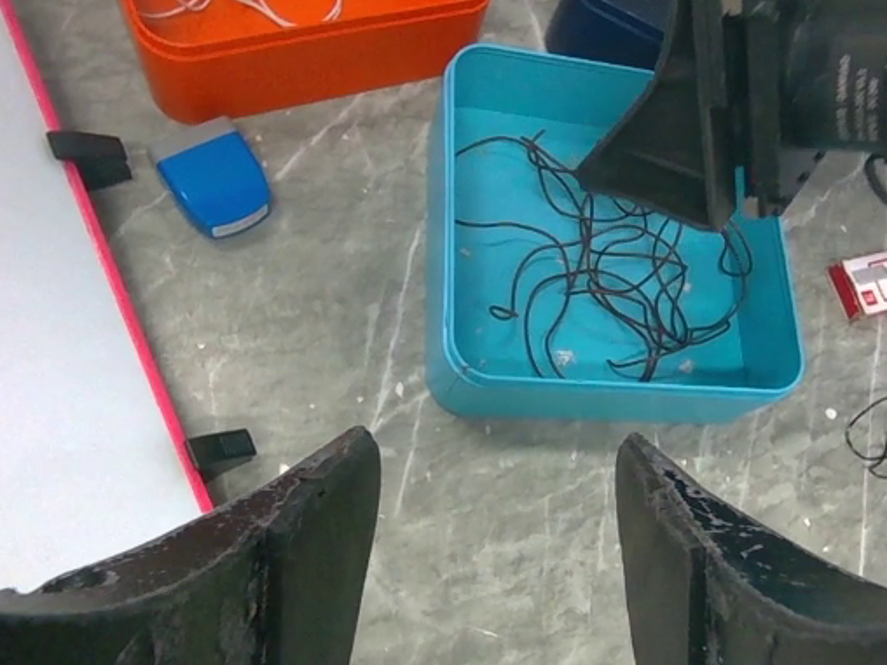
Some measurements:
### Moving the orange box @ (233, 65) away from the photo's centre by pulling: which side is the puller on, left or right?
Left

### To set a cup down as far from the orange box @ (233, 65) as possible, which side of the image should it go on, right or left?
Right

